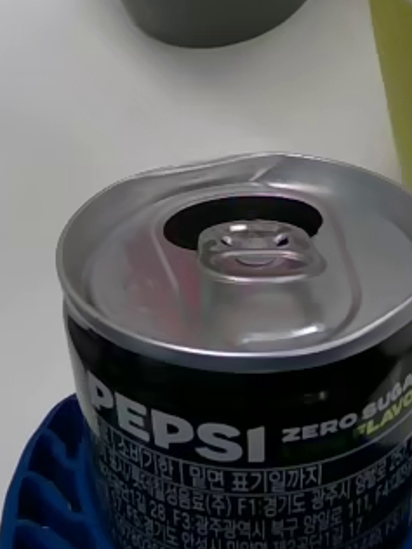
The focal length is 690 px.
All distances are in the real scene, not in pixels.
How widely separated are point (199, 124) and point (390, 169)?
132mm

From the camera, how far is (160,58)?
1.603ft

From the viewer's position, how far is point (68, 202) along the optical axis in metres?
0.450

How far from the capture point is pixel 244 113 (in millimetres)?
449

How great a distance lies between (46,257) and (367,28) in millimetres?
265

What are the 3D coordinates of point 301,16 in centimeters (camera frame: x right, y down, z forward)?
(6.9, -18.6, 47.2)

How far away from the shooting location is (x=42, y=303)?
1.377ft

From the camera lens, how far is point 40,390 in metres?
0.395

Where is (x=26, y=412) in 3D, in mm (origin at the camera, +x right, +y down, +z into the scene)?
(-96, 73, 390)

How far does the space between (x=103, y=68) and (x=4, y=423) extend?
0.840 feet

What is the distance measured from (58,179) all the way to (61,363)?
5.07 inches

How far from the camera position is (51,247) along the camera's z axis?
43.6 cm

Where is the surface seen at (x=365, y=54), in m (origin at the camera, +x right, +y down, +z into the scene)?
(0.108, -0.149, 0.443)

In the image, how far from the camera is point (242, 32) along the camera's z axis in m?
0.465

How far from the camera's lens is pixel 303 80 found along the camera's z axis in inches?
17.64

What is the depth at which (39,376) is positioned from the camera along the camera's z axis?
0.399 m
